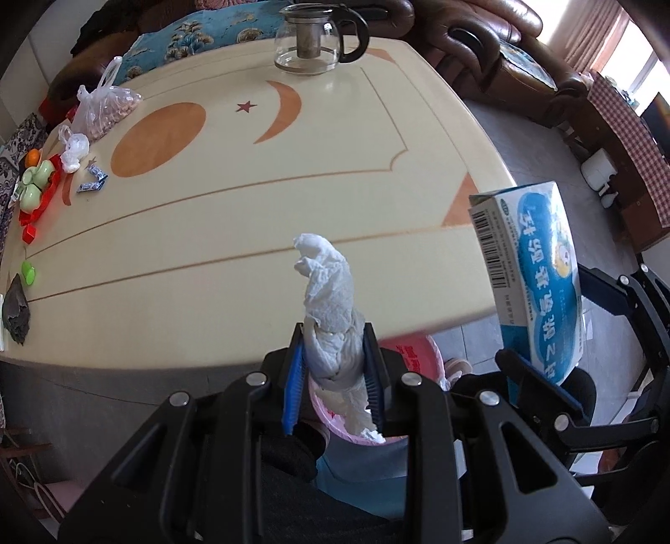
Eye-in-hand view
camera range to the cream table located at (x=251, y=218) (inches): 12
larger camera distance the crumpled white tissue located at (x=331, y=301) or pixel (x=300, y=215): pixel (x=300, y=215)
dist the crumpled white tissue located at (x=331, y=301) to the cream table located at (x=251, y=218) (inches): 9
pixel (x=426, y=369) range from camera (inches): 20
